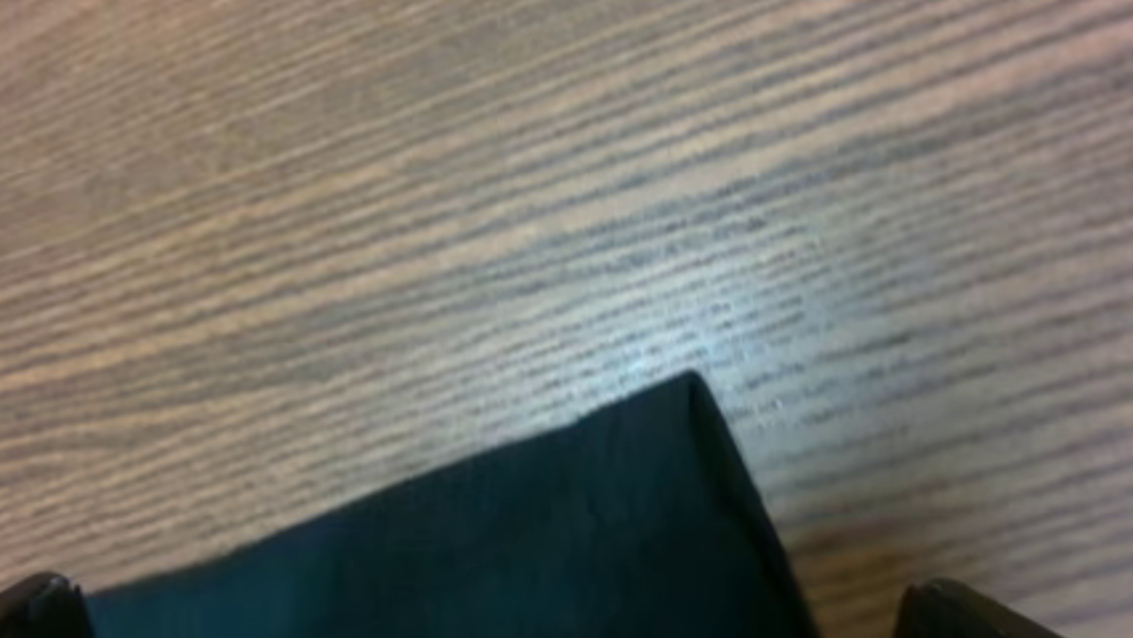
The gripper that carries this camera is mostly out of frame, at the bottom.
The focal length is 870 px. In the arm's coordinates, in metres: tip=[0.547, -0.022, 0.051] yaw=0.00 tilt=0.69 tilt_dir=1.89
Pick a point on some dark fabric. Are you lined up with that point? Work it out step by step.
Dark fabric: at (530, 626)
Where the gripper would land if it went straight down: (571, 582)
Gap right in the image ≈ -0.008 m
Gap up in the image ≈ -0.008 m
Image right, in the arm's axes = (cos(yaw), sin(yaw)) = (cos(0.00), sin(0.00)) = (1.000, 0.000)
Image up, in the arm's axes = (-sin(yaw), cos(yaw)) = (0.000, 1.000)
Move = gap right × image right + gap up × image up = -0.008 × (1.000, 0.000) + (-0.008) × (0.000, 1.000) = (-0.008, -0.008) m
New position = tip + move = (0.547, -0.022) + (-0.008, -0.008) = (0.539, -0.030) m
Length of the move = √((-0.008)² + (-0.008)²) = 0.011 m
Lined up (within 0.02 m)? 0.011 < 0.02, so yes
